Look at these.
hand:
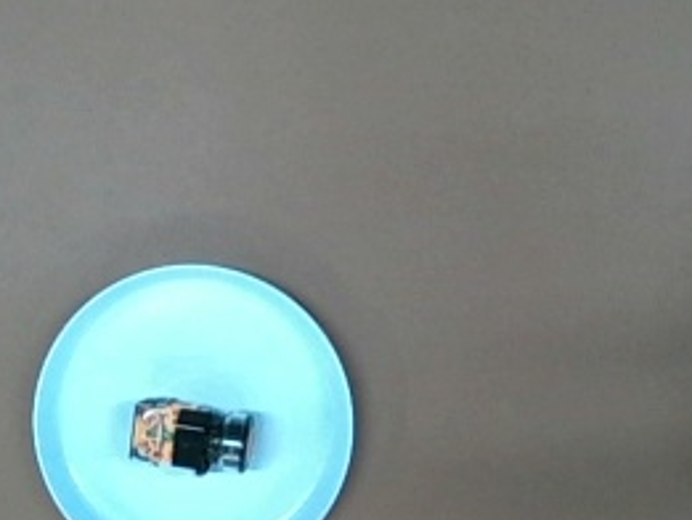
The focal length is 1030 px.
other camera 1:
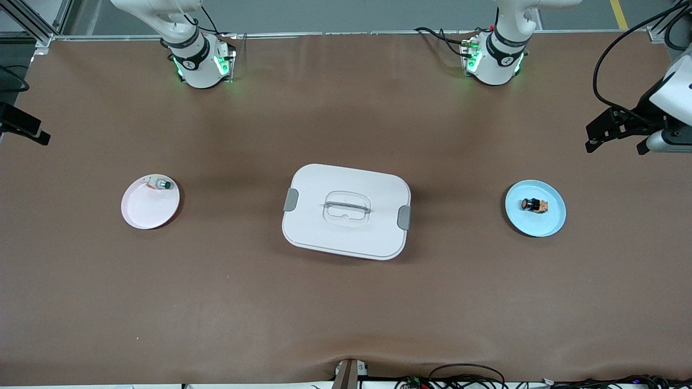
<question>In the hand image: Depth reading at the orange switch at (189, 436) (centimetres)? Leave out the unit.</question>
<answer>57.3</answer>
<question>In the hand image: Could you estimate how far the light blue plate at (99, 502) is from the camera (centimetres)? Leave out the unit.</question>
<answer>60.5</answer>
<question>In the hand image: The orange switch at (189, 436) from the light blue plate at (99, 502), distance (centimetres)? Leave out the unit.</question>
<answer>8.2</answer>
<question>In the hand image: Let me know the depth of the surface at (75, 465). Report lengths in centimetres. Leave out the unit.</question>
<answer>60.5</answer>
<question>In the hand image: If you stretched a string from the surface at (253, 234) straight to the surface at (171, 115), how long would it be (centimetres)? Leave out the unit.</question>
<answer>8.4</answer>
